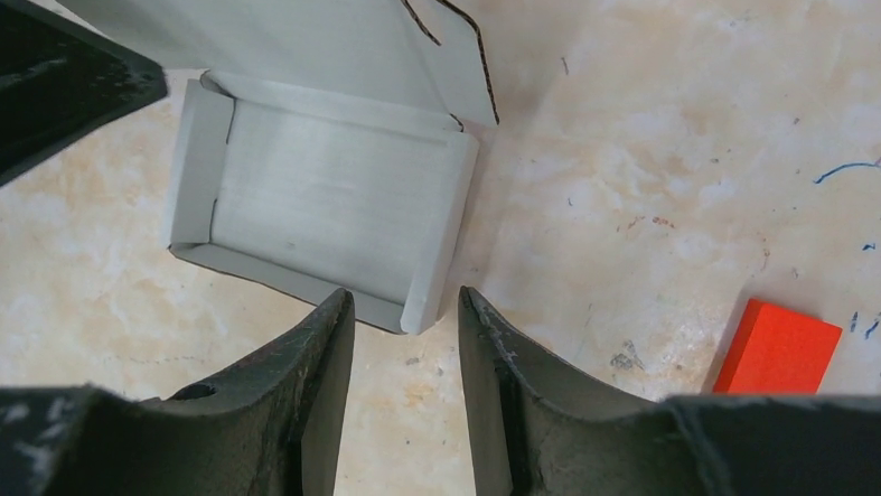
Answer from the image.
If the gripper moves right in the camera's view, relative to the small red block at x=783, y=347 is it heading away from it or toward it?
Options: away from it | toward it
toward it
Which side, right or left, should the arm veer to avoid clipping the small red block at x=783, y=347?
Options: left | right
left
